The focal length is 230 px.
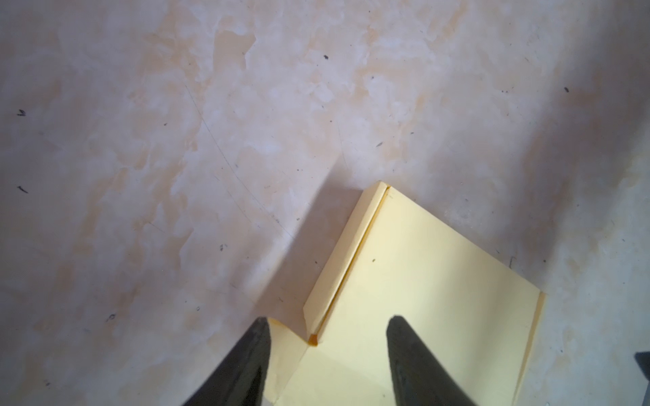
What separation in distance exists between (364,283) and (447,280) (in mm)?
58

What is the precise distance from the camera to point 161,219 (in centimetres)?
16.1

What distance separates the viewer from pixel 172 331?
15.6 centimetres

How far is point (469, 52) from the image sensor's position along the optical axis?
0.230 m

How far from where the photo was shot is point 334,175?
189 mm

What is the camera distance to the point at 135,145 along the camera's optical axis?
163 mm

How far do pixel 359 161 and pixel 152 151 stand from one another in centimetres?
15.6

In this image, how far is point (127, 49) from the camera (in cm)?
16.9

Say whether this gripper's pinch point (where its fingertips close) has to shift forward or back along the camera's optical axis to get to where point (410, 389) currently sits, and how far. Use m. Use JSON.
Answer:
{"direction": "back", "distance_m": 0.018}

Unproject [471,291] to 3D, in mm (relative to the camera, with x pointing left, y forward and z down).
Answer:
(-95, 153, 57)

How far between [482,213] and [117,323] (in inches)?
11.64

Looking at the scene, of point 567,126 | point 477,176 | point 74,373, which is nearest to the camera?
point 74,373

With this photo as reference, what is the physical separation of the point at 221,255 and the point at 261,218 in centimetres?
3.7

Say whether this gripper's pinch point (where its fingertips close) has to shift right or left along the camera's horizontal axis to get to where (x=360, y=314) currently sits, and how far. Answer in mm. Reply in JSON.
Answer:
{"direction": "right", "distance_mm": 19}

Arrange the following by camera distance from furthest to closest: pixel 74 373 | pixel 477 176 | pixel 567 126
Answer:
pixel 567 126, pixel 477 176, pixel 74 373

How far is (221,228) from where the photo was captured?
16.8cm

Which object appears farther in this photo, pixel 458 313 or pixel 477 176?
pixel 477 176

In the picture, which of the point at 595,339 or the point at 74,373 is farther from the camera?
the point at 595,339

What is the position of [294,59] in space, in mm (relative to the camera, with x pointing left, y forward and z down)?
(30, 193, -111)

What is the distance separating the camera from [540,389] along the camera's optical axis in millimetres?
206

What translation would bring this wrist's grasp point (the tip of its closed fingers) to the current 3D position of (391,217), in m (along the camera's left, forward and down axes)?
(-0.041, 0.054, -0.041)

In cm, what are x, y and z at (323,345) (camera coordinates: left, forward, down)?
(0.4, 12.9, 7.6)

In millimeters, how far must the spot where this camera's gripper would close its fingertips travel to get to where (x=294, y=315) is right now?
87

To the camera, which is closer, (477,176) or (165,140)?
(165,140)

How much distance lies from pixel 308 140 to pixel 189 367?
0.174 meters

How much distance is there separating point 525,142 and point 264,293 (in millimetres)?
280

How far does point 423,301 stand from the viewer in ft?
0.476
